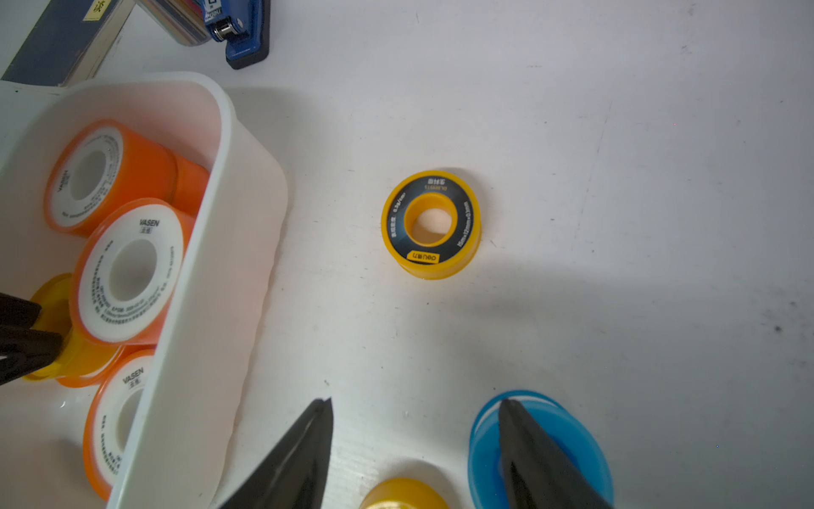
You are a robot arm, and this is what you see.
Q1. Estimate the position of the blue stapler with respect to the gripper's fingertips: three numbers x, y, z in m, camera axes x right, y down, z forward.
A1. (-0.133, -0.216, 0.122)

